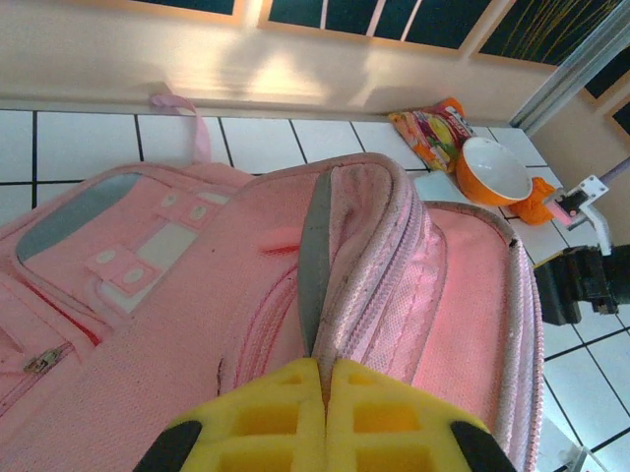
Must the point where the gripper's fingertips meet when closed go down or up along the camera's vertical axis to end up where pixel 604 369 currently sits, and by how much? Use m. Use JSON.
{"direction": "down", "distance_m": 0.136}

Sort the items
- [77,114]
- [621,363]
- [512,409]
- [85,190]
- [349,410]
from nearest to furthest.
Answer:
[349,410], [512,409], [85,190], [77,114], [621,363]

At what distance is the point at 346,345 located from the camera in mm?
92

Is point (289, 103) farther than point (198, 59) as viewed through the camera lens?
Yes

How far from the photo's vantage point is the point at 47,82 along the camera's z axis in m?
0.427

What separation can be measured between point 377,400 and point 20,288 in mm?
353

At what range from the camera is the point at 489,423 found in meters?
0.097

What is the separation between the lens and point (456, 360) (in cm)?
10.9

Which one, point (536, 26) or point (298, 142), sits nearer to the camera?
point (298, 142)

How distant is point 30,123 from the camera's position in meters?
0.408

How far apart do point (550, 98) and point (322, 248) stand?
31.82 inches

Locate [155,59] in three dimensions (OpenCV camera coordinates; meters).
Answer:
(-0.183, -0.207, 0.448)

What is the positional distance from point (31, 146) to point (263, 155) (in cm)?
24.8

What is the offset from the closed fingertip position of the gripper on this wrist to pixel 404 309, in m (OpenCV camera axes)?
(0.025, -0.013, 0.020)

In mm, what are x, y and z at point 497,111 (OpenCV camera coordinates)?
(362, -248, 758)

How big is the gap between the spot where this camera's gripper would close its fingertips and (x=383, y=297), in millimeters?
28

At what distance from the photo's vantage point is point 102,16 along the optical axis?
393 mm

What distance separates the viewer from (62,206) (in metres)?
0.365

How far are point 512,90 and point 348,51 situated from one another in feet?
1.226

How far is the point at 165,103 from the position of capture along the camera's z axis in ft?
1.596

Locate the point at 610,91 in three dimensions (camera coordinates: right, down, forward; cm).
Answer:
(51.9, -25.5, 67.2)

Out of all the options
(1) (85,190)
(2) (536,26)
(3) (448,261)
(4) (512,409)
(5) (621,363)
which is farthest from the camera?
(2) (536,26)

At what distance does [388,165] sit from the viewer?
0.130m

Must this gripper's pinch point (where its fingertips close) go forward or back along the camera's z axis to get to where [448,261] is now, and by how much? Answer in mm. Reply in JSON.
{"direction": "forward", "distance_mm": 37}

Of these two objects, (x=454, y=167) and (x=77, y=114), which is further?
(x=454, y=167)

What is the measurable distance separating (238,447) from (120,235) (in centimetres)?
34.8

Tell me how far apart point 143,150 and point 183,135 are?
54 millimetres
